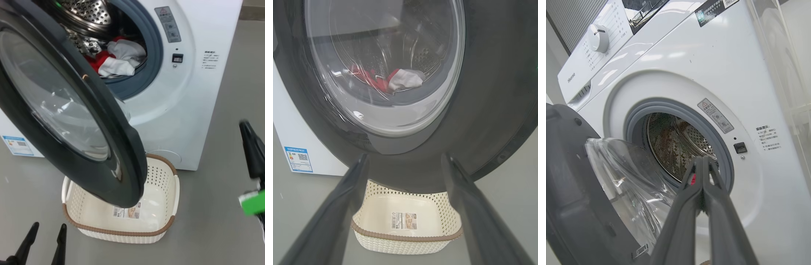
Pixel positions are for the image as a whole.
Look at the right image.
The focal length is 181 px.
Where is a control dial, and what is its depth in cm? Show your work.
Position in the image: (598, 38)
Endpoints: (588, 38), (608, 38)
Apparent size = 608 − 588 = 20 px
Actual size ≈ 4.3 cm
Depth = focal length × actual size / apparent size = 181 × 4.3 / 20 = 38.9 cm
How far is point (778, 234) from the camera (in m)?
0.414
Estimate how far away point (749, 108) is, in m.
0.305
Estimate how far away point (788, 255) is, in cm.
43.6
